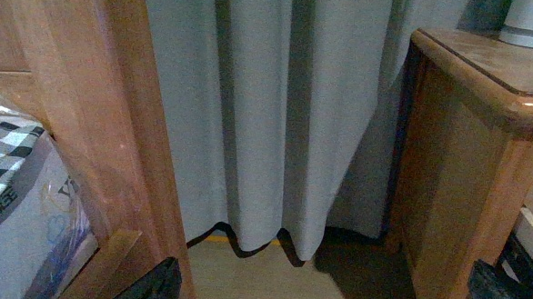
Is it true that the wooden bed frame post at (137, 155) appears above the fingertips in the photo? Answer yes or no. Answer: Yes.
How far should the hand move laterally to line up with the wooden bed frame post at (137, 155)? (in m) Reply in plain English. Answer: With respect to the gripper tips, the lateral displacement of the wooden bed frame post at (137, 155) is 0.133 meters left.
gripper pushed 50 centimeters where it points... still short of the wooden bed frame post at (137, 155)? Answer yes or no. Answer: No
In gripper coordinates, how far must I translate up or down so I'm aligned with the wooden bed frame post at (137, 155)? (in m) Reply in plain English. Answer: The TCP, moving up or down in the gripper frame to center on the wooden bed frame post at (137, 155), needs to go 0.049 meters down.
